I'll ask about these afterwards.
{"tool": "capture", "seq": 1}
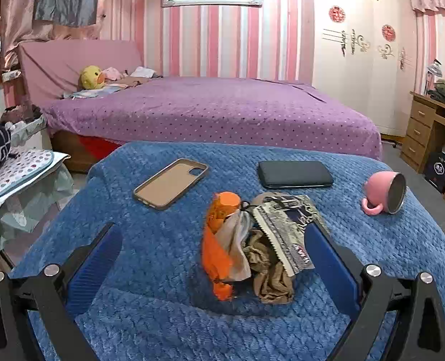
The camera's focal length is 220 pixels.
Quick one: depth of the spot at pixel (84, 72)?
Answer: 146.0 centimeters.
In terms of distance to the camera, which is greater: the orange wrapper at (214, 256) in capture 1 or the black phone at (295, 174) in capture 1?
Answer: The black phone is deeper.
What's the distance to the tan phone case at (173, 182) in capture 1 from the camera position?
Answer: The depth is 40.2 centimeters.
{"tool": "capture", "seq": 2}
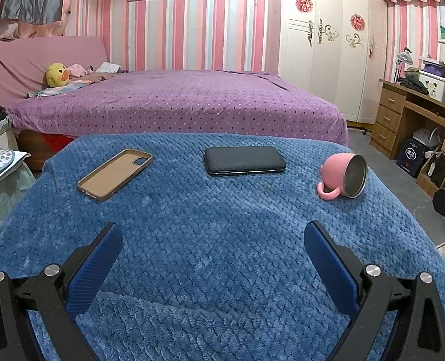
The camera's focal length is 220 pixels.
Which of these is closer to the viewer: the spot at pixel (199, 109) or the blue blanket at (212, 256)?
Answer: Looks like the blue blanket at (212, 256).
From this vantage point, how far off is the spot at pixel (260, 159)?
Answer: Maybe 42.6 centimeters.
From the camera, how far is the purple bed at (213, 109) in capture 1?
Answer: Maybe 104.7 centimeters.
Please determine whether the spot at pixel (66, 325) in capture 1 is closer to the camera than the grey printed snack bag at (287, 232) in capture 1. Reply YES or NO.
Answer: YES
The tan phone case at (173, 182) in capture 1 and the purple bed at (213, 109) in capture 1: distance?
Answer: approx 73.6 centimeters
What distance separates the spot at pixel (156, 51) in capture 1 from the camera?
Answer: The spot at pixel (156, 51) in capture 1 sits about 254.8 centimeters away.
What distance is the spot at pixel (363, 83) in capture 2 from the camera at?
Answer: Close to 218.3 centimeters.
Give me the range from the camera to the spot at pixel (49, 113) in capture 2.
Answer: About 92.9 centimeters from the camera.
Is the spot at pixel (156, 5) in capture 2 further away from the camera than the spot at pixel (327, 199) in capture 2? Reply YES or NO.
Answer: YES
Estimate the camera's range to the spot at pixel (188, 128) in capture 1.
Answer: I'd say 104.7 centimeters.
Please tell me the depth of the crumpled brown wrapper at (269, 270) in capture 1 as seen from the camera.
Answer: Depth: 21.3 centimeters.
